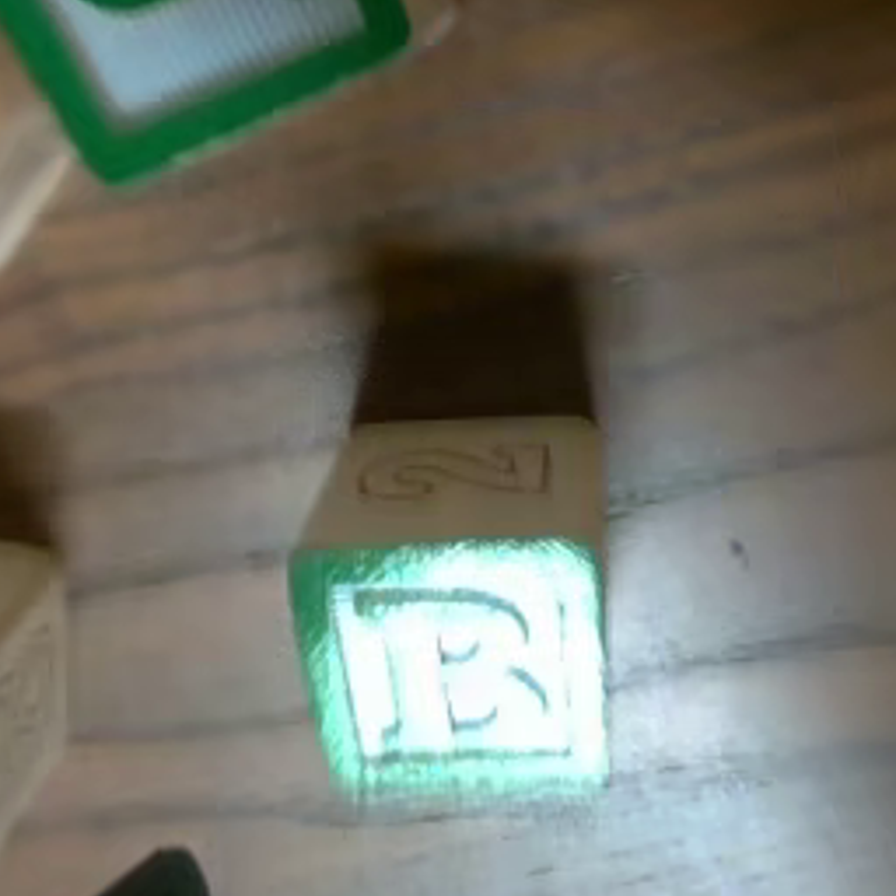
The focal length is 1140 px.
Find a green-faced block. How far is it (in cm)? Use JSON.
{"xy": [449, 554], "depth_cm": 11.0}
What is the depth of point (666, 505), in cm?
14.1
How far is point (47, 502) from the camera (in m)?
0.141
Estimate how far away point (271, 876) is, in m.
0.169
